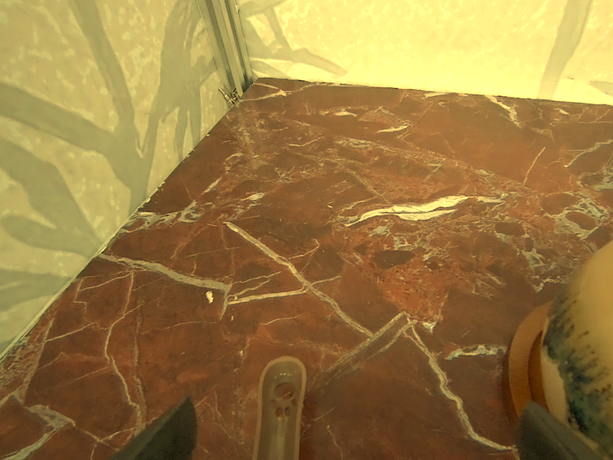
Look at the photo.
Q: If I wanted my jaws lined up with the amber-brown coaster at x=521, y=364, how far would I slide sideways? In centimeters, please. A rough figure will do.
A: 9 cm to the right
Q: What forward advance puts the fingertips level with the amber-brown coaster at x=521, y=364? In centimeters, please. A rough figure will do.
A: 6 cm
